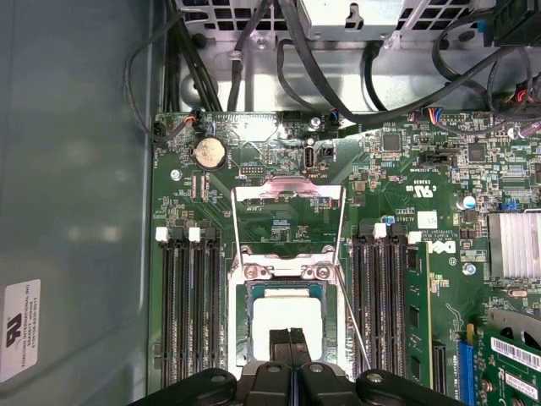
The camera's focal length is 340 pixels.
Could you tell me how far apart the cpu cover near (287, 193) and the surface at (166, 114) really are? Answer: Estimated: 100 mm.
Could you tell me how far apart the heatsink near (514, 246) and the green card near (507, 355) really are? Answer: Estimated: 71 mm.
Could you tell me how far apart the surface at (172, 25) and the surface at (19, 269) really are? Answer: Estimated: 178 mm.
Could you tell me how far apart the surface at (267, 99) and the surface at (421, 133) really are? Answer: Estimated: 110 mm.
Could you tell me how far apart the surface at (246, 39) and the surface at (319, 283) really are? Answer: Estimated: 180 mm.
